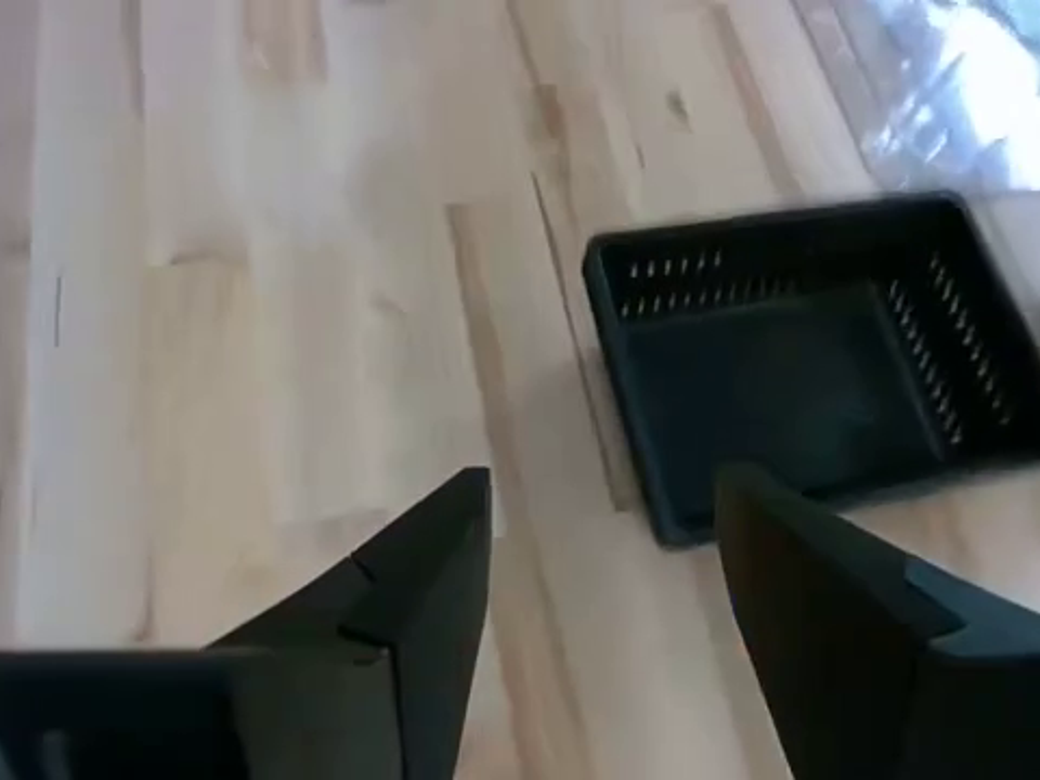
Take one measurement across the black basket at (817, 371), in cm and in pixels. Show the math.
True span ~ 14.9 cm
Opposite edges: (614, 398), (1012, 299)
Span in pixels = sqrt((1012 - 614)**2 + (398 - 299)**2) = 410 px
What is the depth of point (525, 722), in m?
0.253
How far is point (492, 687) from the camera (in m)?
0.257
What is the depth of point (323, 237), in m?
0.318
